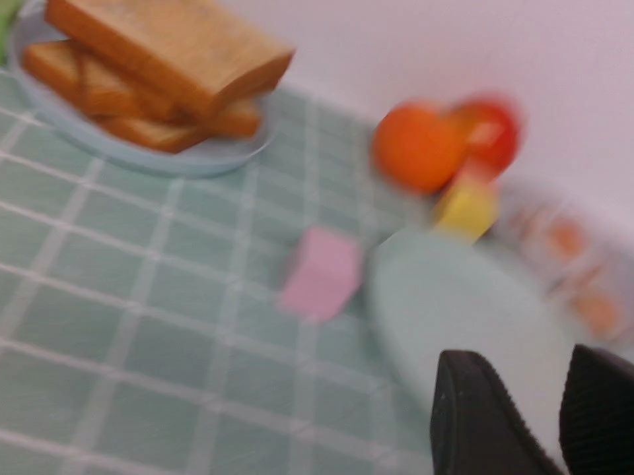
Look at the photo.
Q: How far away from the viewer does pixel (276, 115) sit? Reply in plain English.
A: Its depth is about 0.502m.
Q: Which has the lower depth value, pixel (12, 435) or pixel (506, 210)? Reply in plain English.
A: Pixel (12, 435), I think.
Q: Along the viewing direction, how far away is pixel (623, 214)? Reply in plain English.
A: I'd estimate 0.681m.
